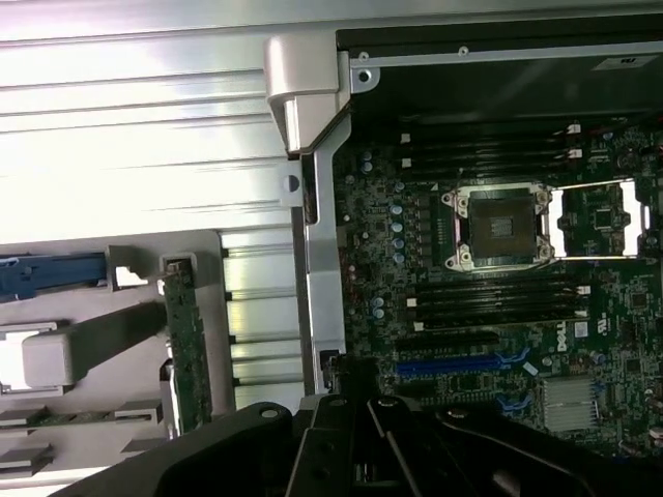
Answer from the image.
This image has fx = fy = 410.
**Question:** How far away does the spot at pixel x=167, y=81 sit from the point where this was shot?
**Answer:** 36.4 cm

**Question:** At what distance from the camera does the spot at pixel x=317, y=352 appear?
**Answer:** 20.5 cm

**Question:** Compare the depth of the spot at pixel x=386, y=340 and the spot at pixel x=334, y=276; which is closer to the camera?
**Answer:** the spot at pixel x=334, y=276

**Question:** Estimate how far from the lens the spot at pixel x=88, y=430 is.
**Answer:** 36.5 cm

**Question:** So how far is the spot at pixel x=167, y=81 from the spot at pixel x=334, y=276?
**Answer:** 27.5 cm

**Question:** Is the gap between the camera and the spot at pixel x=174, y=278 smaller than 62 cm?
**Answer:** yes

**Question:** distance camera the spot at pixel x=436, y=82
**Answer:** 23.8 cm

